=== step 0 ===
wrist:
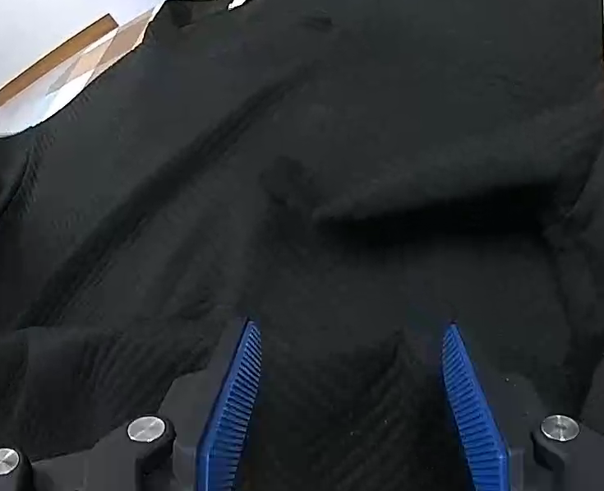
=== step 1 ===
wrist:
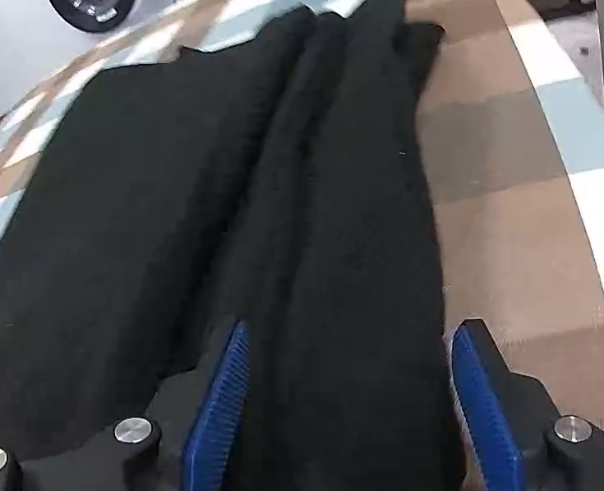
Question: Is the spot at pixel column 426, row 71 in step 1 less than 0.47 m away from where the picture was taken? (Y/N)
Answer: Y

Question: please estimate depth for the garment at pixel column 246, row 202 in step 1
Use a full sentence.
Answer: Seen from the camera, the garment at pixel column 246, row 202 in step 1 lies at a depth of 0.220 m.

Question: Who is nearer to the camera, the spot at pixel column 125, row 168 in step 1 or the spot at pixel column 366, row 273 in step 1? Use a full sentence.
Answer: Of the spot at pixel column 125, row 168 in step 1 and the spot at pixel column 366, row 273 in step 1, the camera is closer to the spot at pixel column 366, row 273 in step 1.

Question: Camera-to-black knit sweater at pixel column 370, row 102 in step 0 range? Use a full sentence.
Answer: The z-distance from the camera to the black knit sweater at pixel column 370, row 102 in step 0 is 0.252 m.

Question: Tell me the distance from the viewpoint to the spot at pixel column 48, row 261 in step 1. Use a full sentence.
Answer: The camera is separated from the spot at pixel column 48, row 261 in step 1 by 0.250 m.

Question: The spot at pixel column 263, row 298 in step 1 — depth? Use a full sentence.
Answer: Looking through the camera, the spot at pixel column 263, row 298 in step 1 is about 0.175 m away.

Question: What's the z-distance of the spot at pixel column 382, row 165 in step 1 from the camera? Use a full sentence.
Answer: The spot at pixel column 382, row 165 in step 1 sits 0.205 m from the camera.

